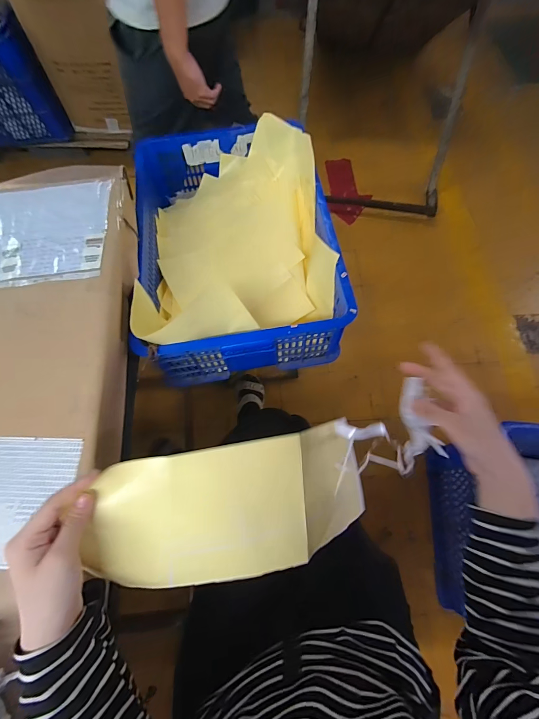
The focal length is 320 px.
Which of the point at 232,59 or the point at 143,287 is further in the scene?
the point at 232,59

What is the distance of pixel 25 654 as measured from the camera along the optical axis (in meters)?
0.26

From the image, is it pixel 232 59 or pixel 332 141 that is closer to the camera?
pixel 232 59

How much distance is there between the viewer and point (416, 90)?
1.55 meters

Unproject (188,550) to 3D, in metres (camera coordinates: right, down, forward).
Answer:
(-0.089, 0.209, 0.348)

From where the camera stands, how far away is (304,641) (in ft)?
1.30

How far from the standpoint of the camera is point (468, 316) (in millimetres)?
1255

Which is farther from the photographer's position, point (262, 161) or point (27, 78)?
point (27, 78)

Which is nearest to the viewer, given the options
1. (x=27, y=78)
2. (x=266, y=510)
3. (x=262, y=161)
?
(x=266, y=510)

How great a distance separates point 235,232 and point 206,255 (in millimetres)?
98

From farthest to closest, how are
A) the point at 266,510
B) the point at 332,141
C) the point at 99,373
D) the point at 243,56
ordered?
the point at 243,56, the point at 332,141, the point at 99,373, the point at 266,510

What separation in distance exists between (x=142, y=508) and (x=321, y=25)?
80.38 inches

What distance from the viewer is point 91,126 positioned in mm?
1457

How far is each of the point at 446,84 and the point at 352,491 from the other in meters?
1.91

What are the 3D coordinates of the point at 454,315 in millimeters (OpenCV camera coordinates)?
(748, -177, 1283)

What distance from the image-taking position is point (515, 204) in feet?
4.98

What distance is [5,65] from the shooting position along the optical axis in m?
1.18

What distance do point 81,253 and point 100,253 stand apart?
0.113ft

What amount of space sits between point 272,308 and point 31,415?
0.50 m

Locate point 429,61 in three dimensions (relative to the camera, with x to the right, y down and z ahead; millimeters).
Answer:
(736, -1375, 1463)

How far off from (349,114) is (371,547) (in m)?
1.99

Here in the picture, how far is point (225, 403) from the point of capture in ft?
3.72

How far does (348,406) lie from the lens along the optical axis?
3.986 feet
